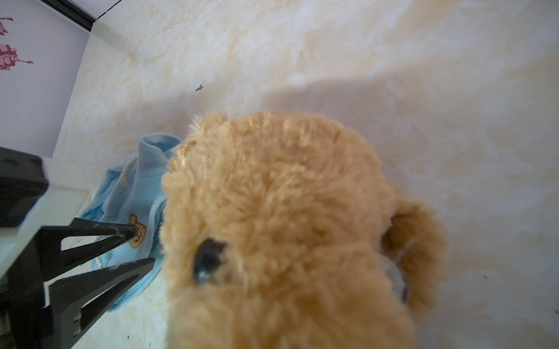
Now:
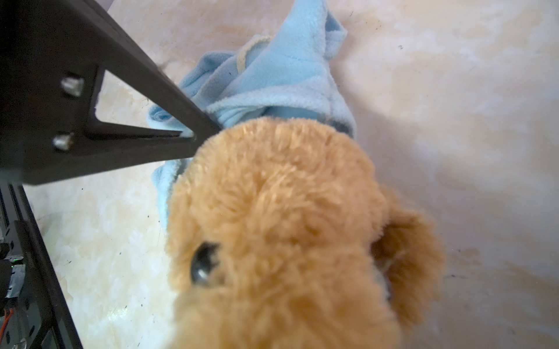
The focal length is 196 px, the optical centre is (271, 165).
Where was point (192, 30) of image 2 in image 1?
[105, 150]
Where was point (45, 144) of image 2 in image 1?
out of view
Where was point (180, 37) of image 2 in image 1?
[99, 157]
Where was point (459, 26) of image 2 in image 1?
[217, 112]
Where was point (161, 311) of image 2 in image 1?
out of view
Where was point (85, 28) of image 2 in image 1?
out of view
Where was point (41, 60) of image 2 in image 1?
out of view
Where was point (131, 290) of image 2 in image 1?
out of view
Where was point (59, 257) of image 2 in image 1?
out of view
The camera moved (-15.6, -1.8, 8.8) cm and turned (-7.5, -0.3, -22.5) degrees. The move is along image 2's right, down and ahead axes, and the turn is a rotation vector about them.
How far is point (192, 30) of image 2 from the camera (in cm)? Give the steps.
In image 1: (105, 150)
Lens distortion: small, but non-square pixels can throw off triangulation
Depth ≈ 25.8 cm
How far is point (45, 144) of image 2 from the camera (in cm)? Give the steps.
In image 1: out of view, so can't triangulate
Depth ≈ 7.0 cm
